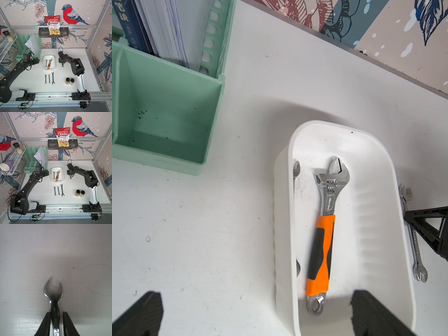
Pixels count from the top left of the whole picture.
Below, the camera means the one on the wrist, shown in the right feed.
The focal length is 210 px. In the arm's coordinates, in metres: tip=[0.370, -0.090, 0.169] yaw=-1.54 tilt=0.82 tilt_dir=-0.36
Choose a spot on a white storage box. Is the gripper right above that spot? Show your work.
White storage box: at (374, 223)
Where the gripper would land: (204, 265)
Error right in the image ≈ 0.226 m
Error up in the image ≈ 0.047 m
Image right, in the arm's axes = (cos(yaw), sin(yaw)) = (cos(-1.54), sin(-1.54)) = (0.031, -1.000)
Image up, in the arm's axes = (-sin(yaw), cos(yaw)) = (1.000, 0.031)
Move = error right × image right + error up × image up = 0.226 × (0.031, -1.000) + 0.047 × (1.000, 0.031) = (0.054, -0.225) m
Goal = tip + move = (0.370, -0.090) + (0.054, -0.225) = (0.424, -0.315) m
Distance to move = √(0.054² + (-0.225)²) = 0.231 m
Lined up (within 0.02 m)? 0.231 ≥ 0.02, so no
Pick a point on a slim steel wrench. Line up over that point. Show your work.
Slim steel wrench: at (417, 253)
Where the gripper would land: (204, 265)
Error right in the image ≈ 0.357 m
Error up in the image ≈ 0.005 m
Image right, in the arm's axes = (cos(yaw), sin(yaw)) = (cos(-1.54), sin(-1.54)) = (0.031, -1.000)
Image up, in the arm's axes = (-sin(yaw), cos(yaw)) = (1.000, 0.031)
Move = error right × image right + error up × image up = 0.357 × (0.031, -1.000) + 0.005 × (1.000, 0.031) = (0.016, -0.357) m
Goal = tip + move = (0.370, -0.090) + (0.016, -0.357) = (0.386, -0.447) m
Distance to move = √(0.016² + (-0.357)²) = 0.357 m
Lined up before moving (within 0.02 m)? 0.357 ≥ 0.02, so no
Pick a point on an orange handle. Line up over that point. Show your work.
Orange handle: at (323, 243)
Where the gripper would land: (204, 265)
Error right in the image ≈ 0.154 m
Error up in the image ≈ 0.021 m
Image right, in the arm's axes = (cos(yaw), sin(yaw)) = (cos(-1.54), sin(-1.54)) = (0.031, -1.000)
Image up, in the arm's axes = (-sin(yaw), cos(yaw)) = (1.000, 0.031)
Move = error right × image right + error up × image up = 0.154 × (0.031, -1.000) + 0.021 × (1.000, 0.031) = (0.026, -0.153) m
Goal = tip + move = (0.370, -0.090) + (0.026, -0.153) = (0.396, -0.243) m
Distance to move = √(0.026² + (-0.153)²) = 0.155 m
Lined up before moving (within 0.02 m)? 0.155 ≥ 0.02, so no
